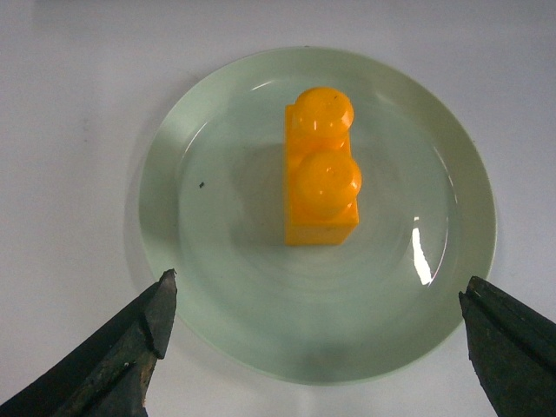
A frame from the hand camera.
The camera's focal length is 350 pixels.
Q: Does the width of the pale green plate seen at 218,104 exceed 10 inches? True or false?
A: false
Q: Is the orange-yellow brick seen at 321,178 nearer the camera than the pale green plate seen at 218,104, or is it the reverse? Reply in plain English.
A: The orange-yellow brick is in front.
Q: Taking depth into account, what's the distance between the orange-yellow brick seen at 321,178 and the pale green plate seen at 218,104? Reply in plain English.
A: Straight line: 4.1 inches.
